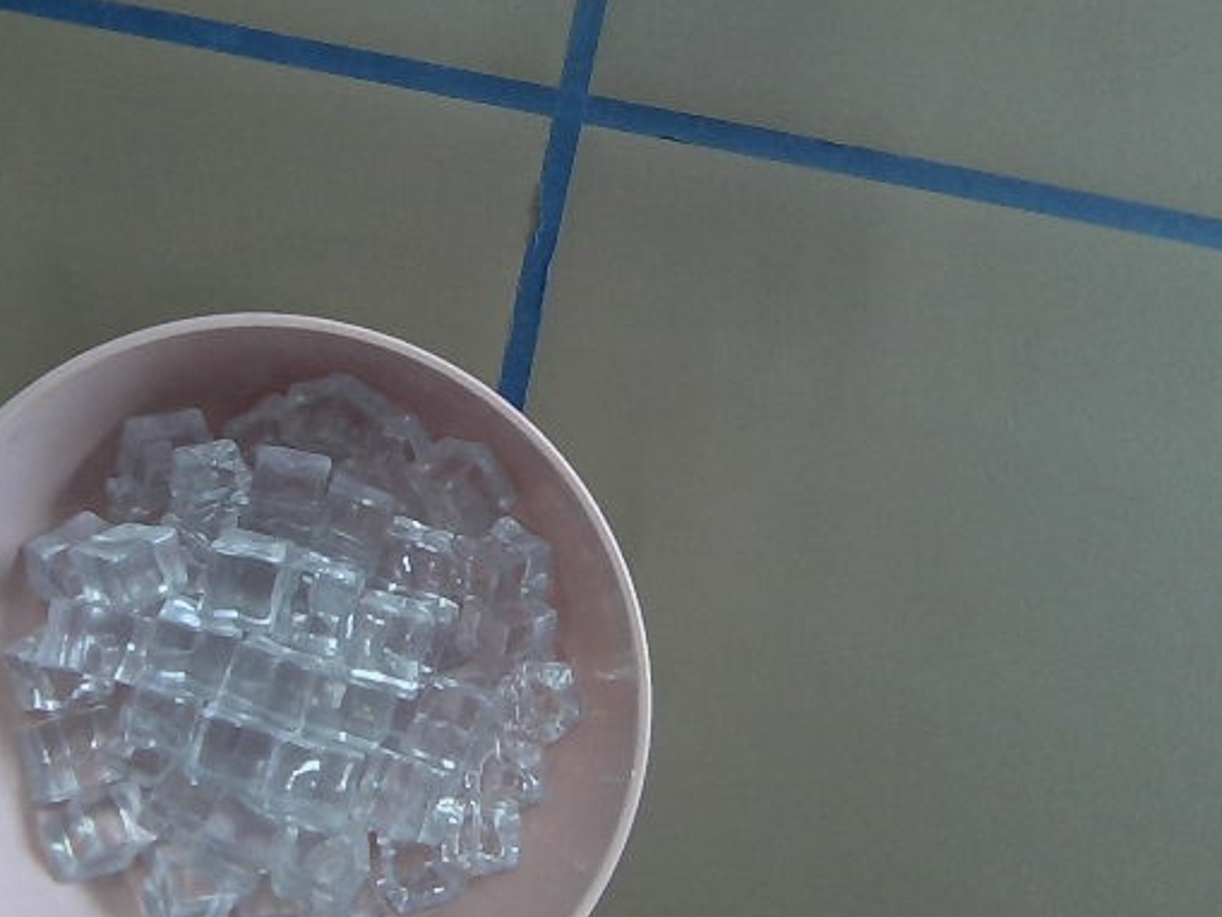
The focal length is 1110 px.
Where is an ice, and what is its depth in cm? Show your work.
Location: (90, 836)
Opposite edges: (44, 851), (135, 821)
Size in the image = sqrt((135 - 44)^2 + (851 - 821)^2) = 96 px
Real size ≈ 2.7 cm
Distance from the camera = focal length * real size / size in the image = 1110 * 2.7 / 96 = 31.2 cm
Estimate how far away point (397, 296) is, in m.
0.38
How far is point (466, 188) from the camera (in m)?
0.38
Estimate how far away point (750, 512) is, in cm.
38.2
